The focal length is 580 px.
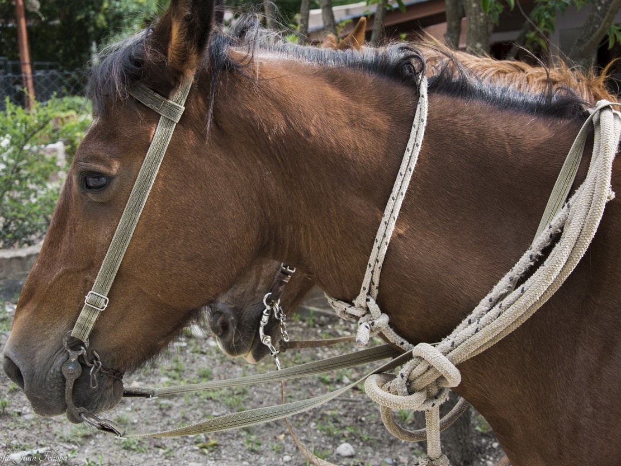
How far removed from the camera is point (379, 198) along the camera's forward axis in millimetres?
1550

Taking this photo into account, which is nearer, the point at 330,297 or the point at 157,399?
the point at 330,297

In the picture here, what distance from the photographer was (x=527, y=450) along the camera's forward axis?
1.59 meters

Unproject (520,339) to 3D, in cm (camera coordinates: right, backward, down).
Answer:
(56, -152, 28)

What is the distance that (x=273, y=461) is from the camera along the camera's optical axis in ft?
11.5

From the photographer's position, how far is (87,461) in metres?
3.25

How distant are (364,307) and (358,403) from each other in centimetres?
273

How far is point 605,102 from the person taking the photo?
4.90 ft

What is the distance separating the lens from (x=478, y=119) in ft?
5.30

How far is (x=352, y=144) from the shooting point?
5.16 feet

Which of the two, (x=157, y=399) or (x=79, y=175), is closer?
(x=79, y=175)

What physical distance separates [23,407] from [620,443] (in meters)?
3.51

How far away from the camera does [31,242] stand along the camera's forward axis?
5.73 m

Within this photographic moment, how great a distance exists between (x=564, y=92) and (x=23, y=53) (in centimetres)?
1445

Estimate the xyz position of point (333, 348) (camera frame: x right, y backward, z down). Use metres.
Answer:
(0.19, -4.83, 0.97)

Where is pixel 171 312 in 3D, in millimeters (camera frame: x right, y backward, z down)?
(-405, -1695, 234)

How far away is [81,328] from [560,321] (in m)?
1.31

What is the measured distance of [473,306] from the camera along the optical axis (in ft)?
4.98

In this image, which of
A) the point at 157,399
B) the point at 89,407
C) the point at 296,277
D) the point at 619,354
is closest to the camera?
the point at 619,354

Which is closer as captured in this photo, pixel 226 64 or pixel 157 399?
pixel 226 64

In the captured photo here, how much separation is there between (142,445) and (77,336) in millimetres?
2173

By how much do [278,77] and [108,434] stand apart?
2.86m

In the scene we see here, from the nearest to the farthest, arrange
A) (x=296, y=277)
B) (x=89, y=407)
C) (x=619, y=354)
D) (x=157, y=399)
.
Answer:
(x=619, y=354) < (x=89, y=407) < (x=296, y=277) < (x=157, y=399)
